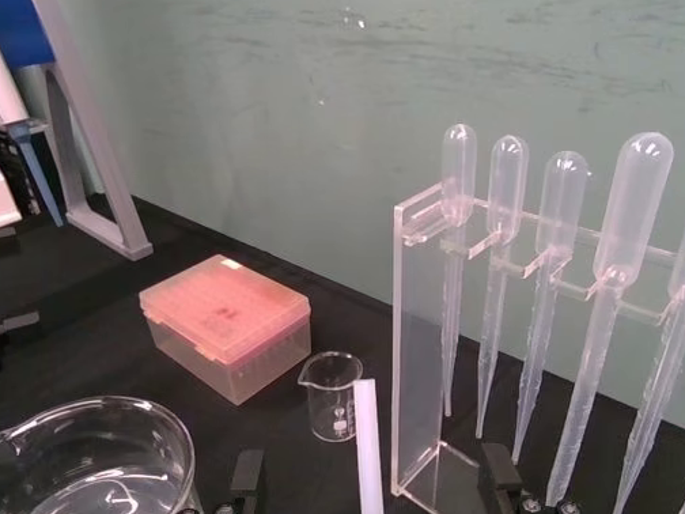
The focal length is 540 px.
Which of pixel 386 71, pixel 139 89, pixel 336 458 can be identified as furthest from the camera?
pixel 139 89

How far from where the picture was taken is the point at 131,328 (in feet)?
1.567

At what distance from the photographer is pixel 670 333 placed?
0.175 meters

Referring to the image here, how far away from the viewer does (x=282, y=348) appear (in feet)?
1.320

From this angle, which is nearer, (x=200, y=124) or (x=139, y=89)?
(x=200, y=124)

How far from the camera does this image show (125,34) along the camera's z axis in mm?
1100

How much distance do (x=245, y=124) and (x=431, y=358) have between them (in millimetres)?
769

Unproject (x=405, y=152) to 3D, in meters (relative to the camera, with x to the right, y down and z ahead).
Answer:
(0.087, -0.143, 0.746)

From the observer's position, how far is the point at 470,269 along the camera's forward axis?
64.6 cm

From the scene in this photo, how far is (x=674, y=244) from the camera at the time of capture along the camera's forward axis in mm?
552

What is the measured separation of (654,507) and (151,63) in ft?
3.607

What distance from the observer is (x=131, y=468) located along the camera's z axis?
0.797 ft

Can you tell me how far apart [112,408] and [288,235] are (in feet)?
2.571

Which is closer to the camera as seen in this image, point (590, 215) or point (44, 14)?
point (44, 14)

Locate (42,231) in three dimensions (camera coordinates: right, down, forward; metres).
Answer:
(-0.372, -0.031, 0.661)

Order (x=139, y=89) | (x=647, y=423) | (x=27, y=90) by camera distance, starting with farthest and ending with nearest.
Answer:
(x=27, y=90) → (x=139, y=89) → (x=647, y=423)

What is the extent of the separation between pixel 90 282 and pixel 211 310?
219 millimetres

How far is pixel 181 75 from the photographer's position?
102.9 centimetres

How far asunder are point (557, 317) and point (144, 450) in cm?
55.4

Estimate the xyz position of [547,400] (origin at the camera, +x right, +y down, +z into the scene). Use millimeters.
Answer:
(146, 103, 378)

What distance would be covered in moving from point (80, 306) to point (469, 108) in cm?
48.5

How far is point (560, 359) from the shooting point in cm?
68.9

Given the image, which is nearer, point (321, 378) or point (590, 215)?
point (321, 378)
